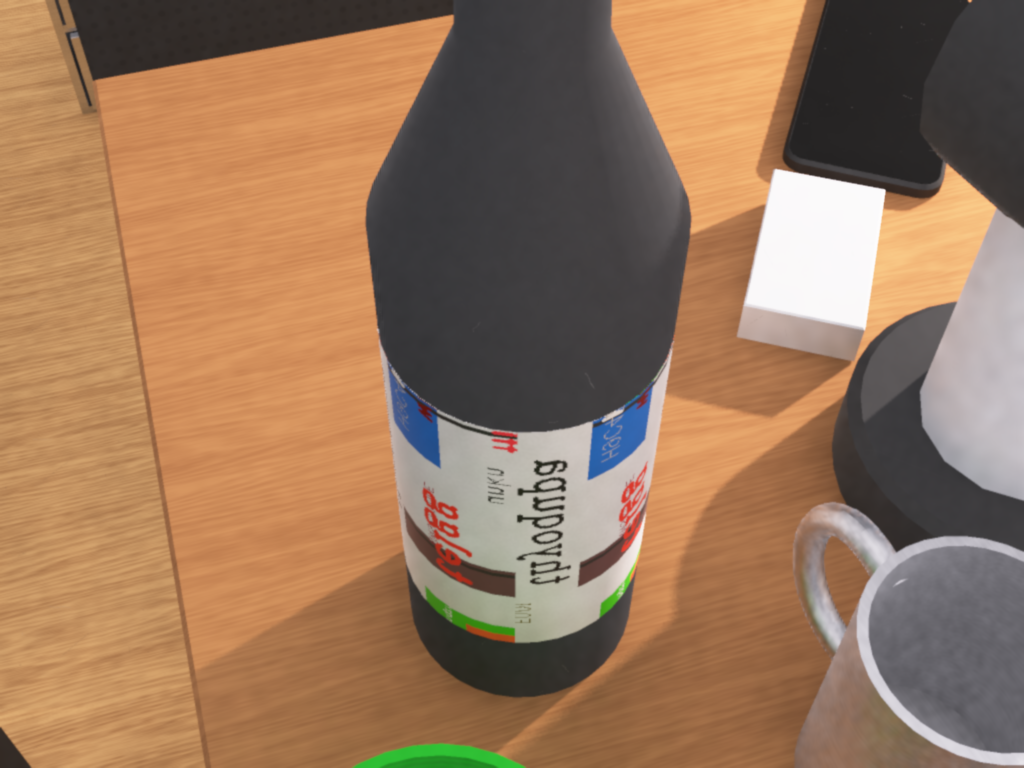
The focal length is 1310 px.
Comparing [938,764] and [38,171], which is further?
[38,171]

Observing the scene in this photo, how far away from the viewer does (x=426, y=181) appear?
27.5cm

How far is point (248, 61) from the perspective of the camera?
0.627 m

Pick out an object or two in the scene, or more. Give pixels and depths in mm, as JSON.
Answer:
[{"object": "mug", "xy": [918, 648], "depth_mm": 407}]

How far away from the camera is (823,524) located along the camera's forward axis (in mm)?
387

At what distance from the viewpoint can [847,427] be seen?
0.461 m

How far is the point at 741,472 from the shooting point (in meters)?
0.484

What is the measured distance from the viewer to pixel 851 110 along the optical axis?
1.951ft

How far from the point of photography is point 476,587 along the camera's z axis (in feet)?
1.231

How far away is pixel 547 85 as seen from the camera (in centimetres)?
25.5

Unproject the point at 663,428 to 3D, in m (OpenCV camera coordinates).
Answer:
(0.058, 0.017, 0.496)

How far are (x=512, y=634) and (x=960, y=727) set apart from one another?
0.150 metres

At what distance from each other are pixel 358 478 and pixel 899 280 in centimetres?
23.9

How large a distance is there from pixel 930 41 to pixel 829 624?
33.4cm

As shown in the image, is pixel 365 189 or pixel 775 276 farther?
pixel 365 189

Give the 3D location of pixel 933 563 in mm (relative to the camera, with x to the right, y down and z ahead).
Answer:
(118, 50, 365)

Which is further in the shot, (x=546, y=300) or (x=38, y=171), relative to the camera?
(x=38, y=171)

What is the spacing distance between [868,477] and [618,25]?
0.970 ft
